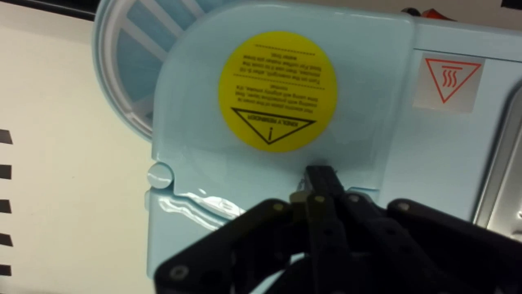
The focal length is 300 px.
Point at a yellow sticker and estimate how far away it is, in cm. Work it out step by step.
Position in the image: (278, 92)
Edge pixels: (277, 31), (277, 152)
Span in the image = 152 - 31 = 121 px
True span ≈ 6.4 cm
Depth = focal length × true span / span in the image = 300 × 6.4 / 121 = 15.9 cm
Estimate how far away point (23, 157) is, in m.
0.384
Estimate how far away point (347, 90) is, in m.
0.162
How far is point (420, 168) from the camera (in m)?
0.178
